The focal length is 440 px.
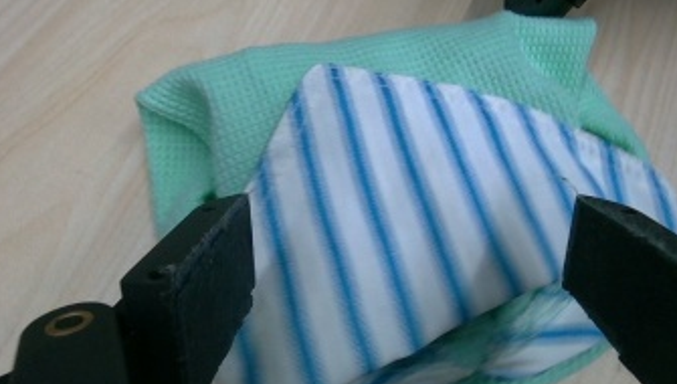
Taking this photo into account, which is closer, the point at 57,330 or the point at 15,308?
the point at 57,330

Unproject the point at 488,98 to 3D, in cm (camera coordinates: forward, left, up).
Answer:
(14.1, -4.9, 3.1)

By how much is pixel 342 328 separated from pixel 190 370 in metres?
0.05

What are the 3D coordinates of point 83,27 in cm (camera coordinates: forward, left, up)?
(17.9, 9.9, 6.4)

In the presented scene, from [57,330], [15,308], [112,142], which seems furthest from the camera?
[112,142]

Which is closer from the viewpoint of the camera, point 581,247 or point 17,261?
point 581,247

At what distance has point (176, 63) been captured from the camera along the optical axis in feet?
0.57

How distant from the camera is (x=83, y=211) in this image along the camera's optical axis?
152mm

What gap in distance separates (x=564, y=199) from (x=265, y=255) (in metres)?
0.08

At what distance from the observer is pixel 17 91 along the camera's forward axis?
0.548 feet

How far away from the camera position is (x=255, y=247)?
0.12m

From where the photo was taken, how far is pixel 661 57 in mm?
187

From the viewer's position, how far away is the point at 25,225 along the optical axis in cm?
14.9

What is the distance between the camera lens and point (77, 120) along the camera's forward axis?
164 mm

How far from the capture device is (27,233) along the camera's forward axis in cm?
14.8

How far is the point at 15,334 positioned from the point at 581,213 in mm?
160

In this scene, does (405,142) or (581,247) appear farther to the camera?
(405,142)

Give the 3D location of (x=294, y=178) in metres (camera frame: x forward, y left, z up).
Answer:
(0.126, 0.012, 0.004)

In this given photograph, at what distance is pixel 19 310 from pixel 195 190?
0.06 meters

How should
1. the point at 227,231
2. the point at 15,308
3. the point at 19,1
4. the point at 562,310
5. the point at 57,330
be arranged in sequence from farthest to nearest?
1. the point at 19,1
2. the point at 15,308
3. the point at 562,310
4. the point at 227,231
5. the point at 57,330

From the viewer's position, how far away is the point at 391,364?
0.12 meters

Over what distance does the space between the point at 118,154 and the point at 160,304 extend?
0.365 ft

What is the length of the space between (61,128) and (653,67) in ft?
0.79
